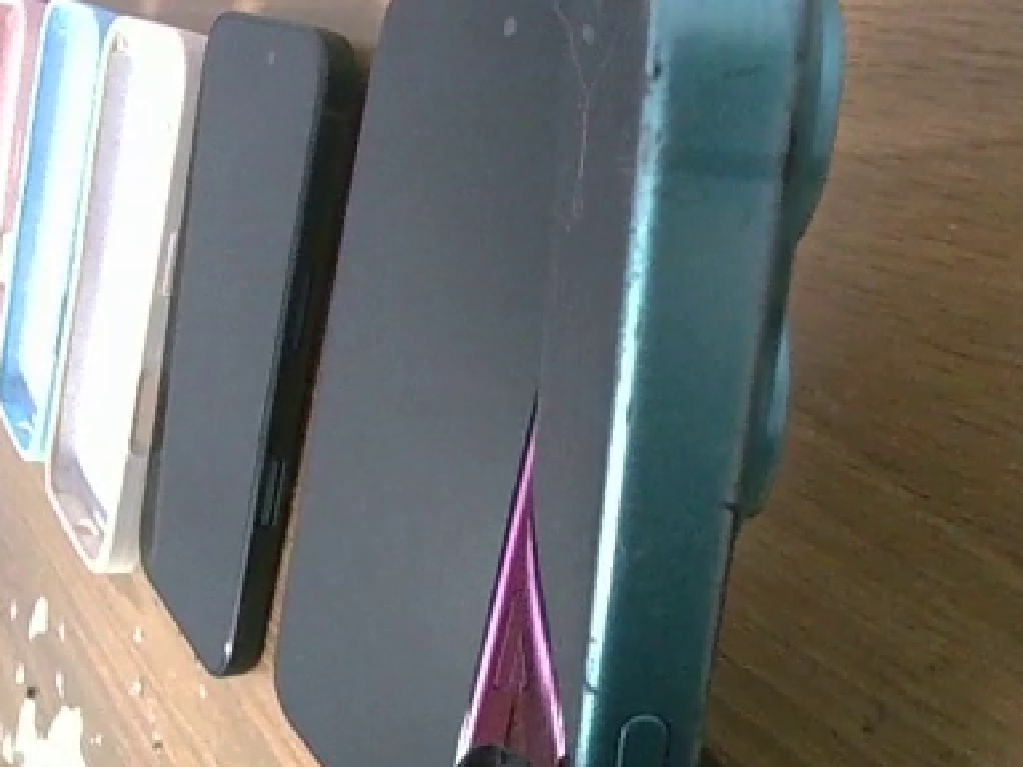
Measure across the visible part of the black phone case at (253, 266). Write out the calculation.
True span ~ 14.6 cm
Opposite edges: (197, 658), (289, 25)
Apparent span = sqrt((289 - 197)**2 + (658 - 25)**2) = 640 px
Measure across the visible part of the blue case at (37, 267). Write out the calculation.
True span ~ 15.4 cm
Opposite edges: (13, 438), (77, 0)
Apparent span = sqrt((77 - 13)**2 + (438 - 0)**2) = 443 px
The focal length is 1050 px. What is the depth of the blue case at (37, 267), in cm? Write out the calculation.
Distance from the camera = focal length * true span / apparent span = 1050 * 15.4 / 443 = 36.5 cm
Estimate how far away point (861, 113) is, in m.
0.121
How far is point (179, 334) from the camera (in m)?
0.264
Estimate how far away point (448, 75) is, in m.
0.168
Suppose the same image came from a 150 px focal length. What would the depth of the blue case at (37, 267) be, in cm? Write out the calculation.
Distance from the camera = focal length * true span / apparent span = 150 * 15.4 / 443 = 5.2 cm
